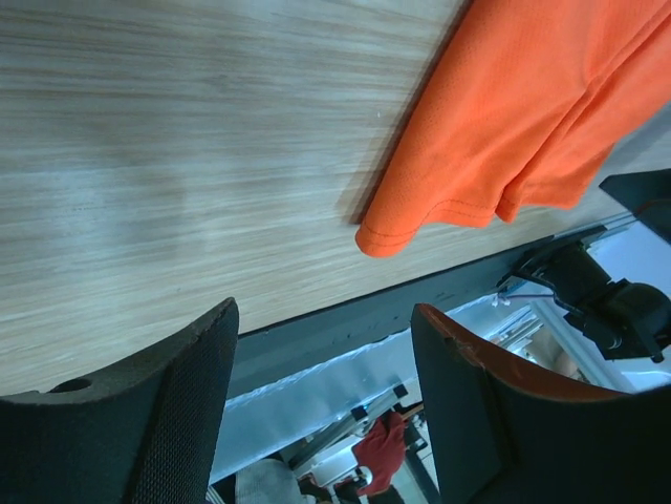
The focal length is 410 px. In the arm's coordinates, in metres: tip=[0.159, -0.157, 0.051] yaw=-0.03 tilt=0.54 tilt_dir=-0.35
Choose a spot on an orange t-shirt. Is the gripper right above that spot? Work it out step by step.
Orange t-shirt: at (539, 84)
Going straight down, the gripper lands at: (275, 219)
Gap right in the image ≈ 0.114 m
Gap up in the image ≈ 0.033 m
Image right, in the arm's axes = (cos(yaw), sin(yaw)) = (cos(-0.03), sin(-0.03)) = (1.000, -0.030)
Image up, in the arm's axes = (-sin(yaw), cos(yaw)) = (0.030, 1.000)
Move = gap right × image right + gap up × image up = 0.114 × (1.000, -0.030) + 0.033 × (0.030, 1.000) = (0.115, 0.030) m
Goal = tip + move = (0.159, -0.157) + (0.115, 0.030) = (0.274, -0.127) m
Distance to move = √(0.115² + 0.030²) = 0.119 m
Lined up (within 0.02 m)? 0.119 ≥ 0.02, so no
